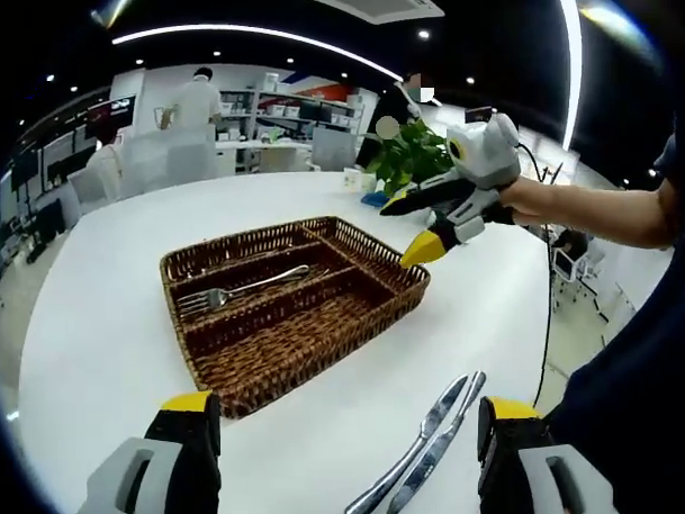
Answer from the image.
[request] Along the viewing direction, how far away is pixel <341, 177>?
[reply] Around 46.0 in.
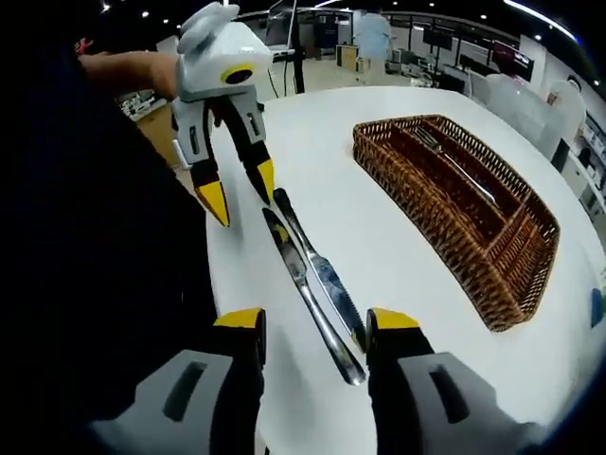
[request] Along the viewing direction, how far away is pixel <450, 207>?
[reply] Around 9.1 in.
